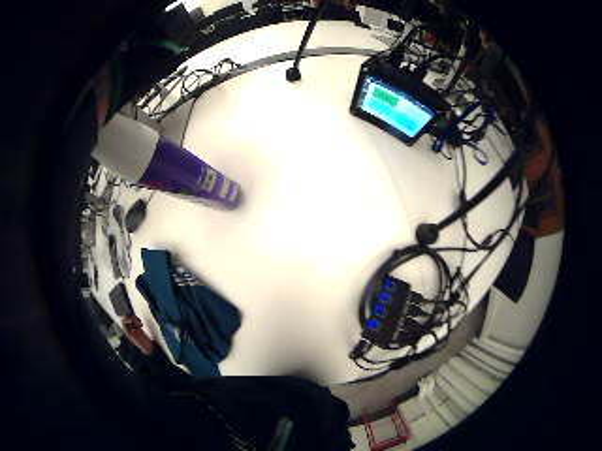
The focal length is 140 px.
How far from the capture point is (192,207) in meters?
0.21

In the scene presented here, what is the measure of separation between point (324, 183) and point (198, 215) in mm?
222

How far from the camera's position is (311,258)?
0.639 feet

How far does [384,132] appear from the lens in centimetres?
21.1

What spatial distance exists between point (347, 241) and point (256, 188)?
0.513 ft

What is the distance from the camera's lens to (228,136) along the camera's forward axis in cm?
22.9

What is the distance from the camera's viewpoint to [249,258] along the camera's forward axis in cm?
20.0

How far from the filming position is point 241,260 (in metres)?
0.20

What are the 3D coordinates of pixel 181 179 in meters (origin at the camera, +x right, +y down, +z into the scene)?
(-0.112, -0.034, 0.099)

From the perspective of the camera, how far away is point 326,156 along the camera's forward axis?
0.692ft

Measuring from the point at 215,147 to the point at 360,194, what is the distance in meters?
0.28

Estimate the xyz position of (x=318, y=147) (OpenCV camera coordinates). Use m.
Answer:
(0.021, -0.112, 0.214)

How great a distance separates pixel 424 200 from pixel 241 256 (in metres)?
0.31

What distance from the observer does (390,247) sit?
0.19 m

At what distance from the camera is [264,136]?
0.731ft

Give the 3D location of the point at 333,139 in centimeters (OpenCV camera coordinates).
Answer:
(4.7, -12.8, 21.4)

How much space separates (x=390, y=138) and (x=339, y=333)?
1.121ft

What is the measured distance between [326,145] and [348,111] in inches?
3.74
